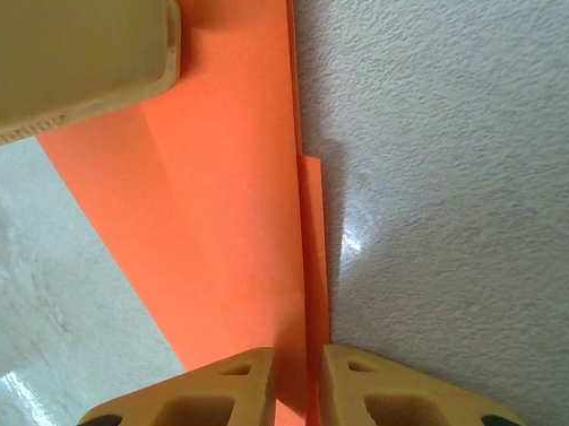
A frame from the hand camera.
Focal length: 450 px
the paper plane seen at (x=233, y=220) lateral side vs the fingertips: left
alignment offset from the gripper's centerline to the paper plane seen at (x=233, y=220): 1.5 centimetres left, then 2.6 centimetres up
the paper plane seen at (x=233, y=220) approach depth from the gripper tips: 1.6 centimetres
